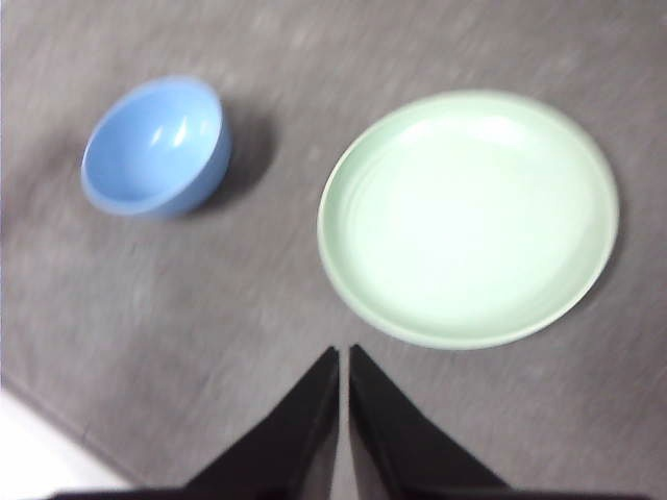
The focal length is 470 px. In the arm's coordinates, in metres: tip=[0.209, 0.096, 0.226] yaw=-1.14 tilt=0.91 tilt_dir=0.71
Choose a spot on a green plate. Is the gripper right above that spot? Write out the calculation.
Green plate: pixel (469, 218)
Where the gripper would land: (446, 445)
Gap right in the picture ≈ 0.032 m
Gap up in the picture ≈ 0.154 m
Picture right, in the arm's axes = (cos(yaw), sin(yaw)) = (cos(-1.14), sin(-1.14)) = (0.418, -0.909)
Picture up, in the arm's axes = (-sin(yaw), cos(yaw)) = (0.909, 0.418)
Move = gap right × picture right + gap up × picture up = 0.032 × (0.418, -0.909) + 0.154 × (0.909, 0.418) = (0.153, 0.035) m
New position = tip + move = (0.209, 0.096) + (0.153, 0.035) = (0.362, 0.131) m
Distance to move = √(0.153² + 0.035²) = 0.157 m
Lined up (within 0.02 m)? 0.157 ≥ 0.02, so no
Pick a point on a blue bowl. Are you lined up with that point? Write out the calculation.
Blue bowl: pixel (157, 146)
Where the gripper would land: (446, 445)
Gap right in the picture ≈ -0.247 m
Gap up in the picture ≈ 0.270 m
Picture right, in the arm's axes = (cos(yaw), sin(yaw)) = (cos(-1.14), sin(-1.14)) = (0.418, -0.909)
Picture up, in the arm's axes = (-sin(yaw), cos(yaw)) = (0.909, 0.418)
Move = gap right × picture right + gap up × picture up = -0.247 × (0.418, -0.909) + 0.270 × (0.909, 0.418) = (0.142, 0.337) m
New position = tip + move = (0.209, 0.096) + (0.142, 0.337) = (0.351, 0.433) m
Distance to move = √(0.142² + 0.337²) = 0.366 m
Lined up (within 0.02 m)? 0.366 ≥ 0.02, so no
